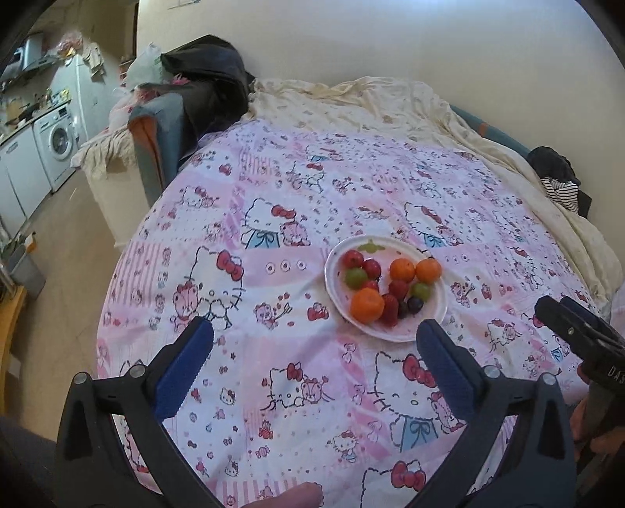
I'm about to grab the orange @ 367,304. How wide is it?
About 43 mm across.

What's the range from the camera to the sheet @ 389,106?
Roughly 1171 mm.

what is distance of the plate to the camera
Close to 404 mm.

